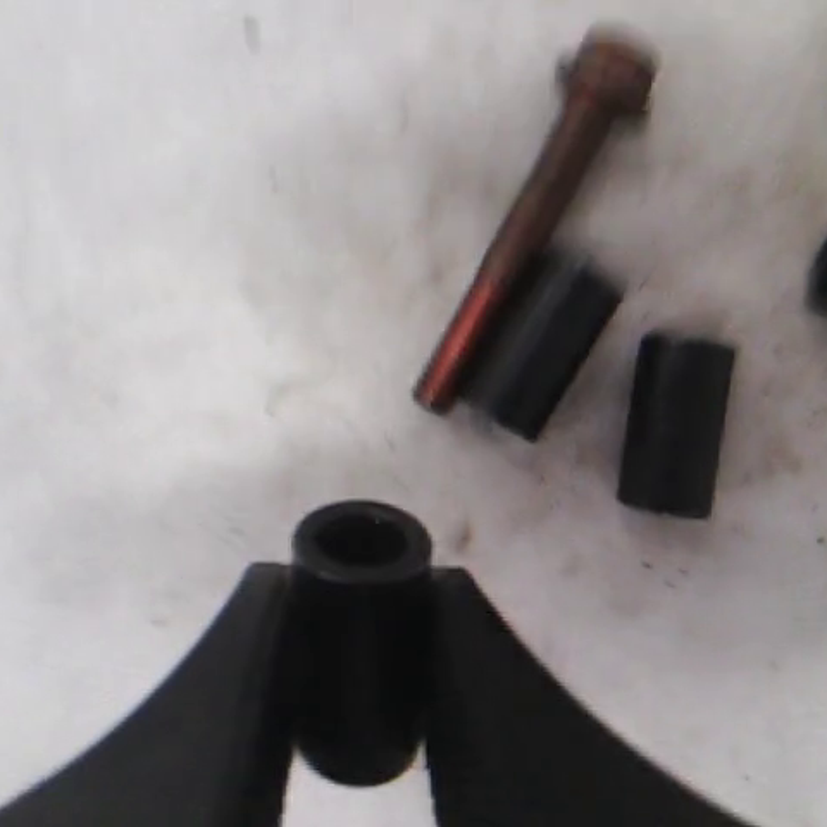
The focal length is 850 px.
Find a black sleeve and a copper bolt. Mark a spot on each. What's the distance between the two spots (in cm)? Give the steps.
Black sleeve: at (360, 677), depth: about 10.6 cm
Copper bolt: at (531, 223), depth: about 18.2 cm
Gap across the image: about 8.0 cm
Depth gap = 18.2 - 10.6 = 7.6 cm
Straight-line distance = sqrt(gap across the image^2 + depth gap^2) = sqrt(8.0^2 + 7.6^2) = 11.0 cm
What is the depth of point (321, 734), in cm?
11.1
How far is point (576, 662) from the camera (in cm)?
19.4
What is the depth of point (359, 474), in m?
0.198
